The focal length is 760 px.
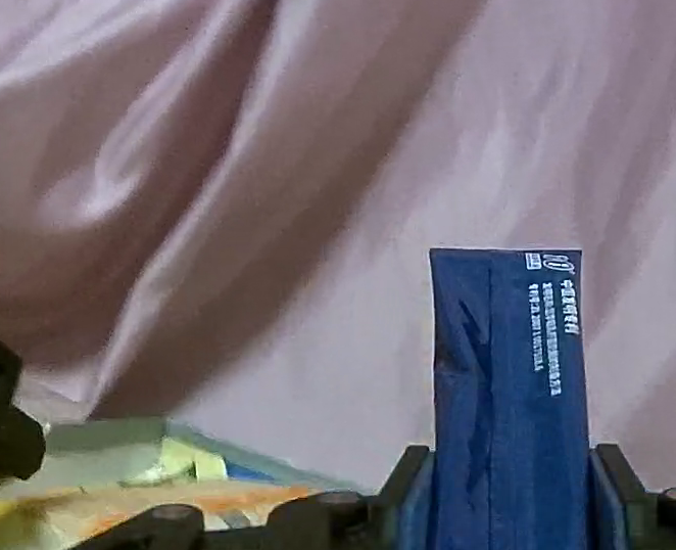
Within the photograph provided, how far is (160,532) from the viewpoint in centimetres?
8.9

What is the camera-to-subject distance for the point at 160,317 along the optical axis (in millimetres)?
407

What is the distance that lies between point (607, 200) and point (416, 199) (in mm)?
120

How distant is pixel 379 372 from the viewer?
446 millimetres

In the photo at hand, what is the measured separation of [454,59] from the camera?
0.48 m

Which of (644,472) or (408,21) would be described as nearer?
(644,472)

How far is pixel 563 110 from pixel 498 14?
0.282 ft

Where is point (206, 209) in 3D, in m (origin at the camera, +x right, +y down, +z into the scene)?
(-0.068, -0.033, 0.386)

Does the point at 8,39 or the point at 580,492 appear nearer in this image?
the point at 580,492

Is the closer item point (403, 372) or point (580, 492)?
point (580, 492)

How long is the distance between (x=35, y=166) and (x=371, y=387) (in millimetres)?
228

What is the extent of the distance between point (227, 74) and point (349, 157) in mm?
110

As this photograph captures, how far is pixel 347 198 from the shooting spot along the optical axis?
0.48 metres

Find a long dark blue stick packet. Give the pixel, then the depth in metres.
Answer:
(510, 411), 0.131 metres

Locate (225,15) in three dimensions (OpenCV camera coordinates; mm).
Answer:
(-65, -136, 387)

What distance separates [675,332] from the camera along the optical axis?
37.0 centimetres

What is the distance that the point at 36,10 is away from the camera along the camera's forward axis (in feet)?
1.46

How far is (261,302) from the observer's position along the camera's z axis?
471mm
